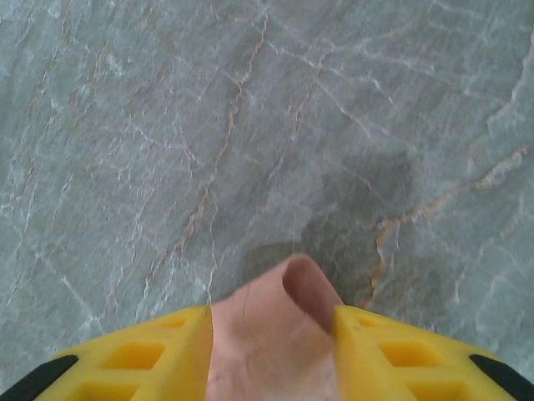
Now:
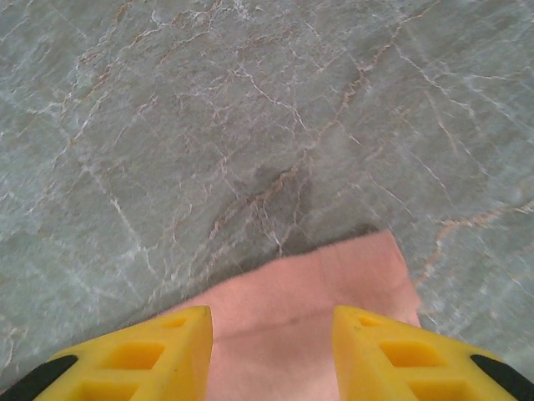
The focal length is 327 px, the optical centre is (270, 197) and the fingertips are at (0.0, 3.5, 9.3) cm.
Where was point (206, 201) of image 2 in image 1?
[133, 261]
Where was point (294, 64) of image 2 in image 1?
[174, 102]
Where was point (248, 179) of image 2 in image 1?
[162, 230]
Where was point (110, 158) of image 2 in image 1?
[52, 241]
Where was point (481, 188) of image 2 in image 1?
[416, 171]
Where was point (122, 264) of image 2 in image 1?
[82, 335]
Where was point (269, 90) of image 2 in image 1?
[159, 136]
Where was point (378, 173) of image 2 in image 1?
[286, 188]
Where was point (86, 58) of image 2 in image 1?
[16, 160]
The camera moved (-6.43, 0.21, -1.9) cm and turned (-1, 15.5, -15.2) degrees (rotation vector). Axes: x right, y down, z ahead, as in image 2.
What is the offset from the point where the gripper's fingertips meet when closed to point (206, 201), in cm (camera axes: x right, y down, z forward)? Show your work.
Same point in image 1: (133, 261)
Lens distortion: small
Without the rotation = (133, 261) rotated by (1, -15.5, 15.2) degrees = (-1, 208)
Parallax in x = -1 - 206 = -207 px
Pixels from centre = -1 - 270 = -271 px
Depth = (focal length * move right - pixels from centre * move ahead) / parallax = (327 * (-6.43) - (-271) * (-1.9)) / (-207) = (-2102.61 - 514.9) / (-207) = -2617.51 / (-207) = 12.6 cm
Right of the camera = (x - centre x) * depth / focal length = (206 - 270) * 12.6 / 327 = -2.5 cm
Down from the camera = (y - centre y) * depth / focal length = (201 - 197) * 12.6 / 327 = 0.2 cm
Offset = (right, down, depth) - fingertips = (-2.5, 0.2, 12.6) - (0.0, 3.5, 9.3) = (-2.5, -3.3, 3.3) cm
Between the fingers? no
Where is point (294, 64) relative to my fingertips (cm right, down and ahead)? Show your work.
Same point in image 1: (174, 102)
Lens distortion: small
Without the rotation = (174, 102) rotated by (1, -15.5, 15.2) degrees = (102, 47)
Parallax in x = 102 - 294 = -192 px
Pixels from centre = 102 - 270 = -168 px
Depth = (focal length * move right - pixels from centre * move ahead) / parallax = (327 * (-6.43) - (-168) * (-1.9)) / (-192) = (-2102.61 - 319.2) / (-192) = -2421.81 / (-192) = 12.6 cm
Right of the camera = (x - centre x) * depth / focal length = (294 - 270) * 12.6 / 327 = 0.9 cm
Down from the camera = (y - centre y) * depth / focal length = (64 - 197) * 12.6 / 327 = -5.1 cm
Offset = (right, down, depth) - fingertips = (0.9, -5.1, 12.6) - (0.0, 3.5, 9.3) = (0.9, -8.6, 3.3) cm
Between the fingers? no
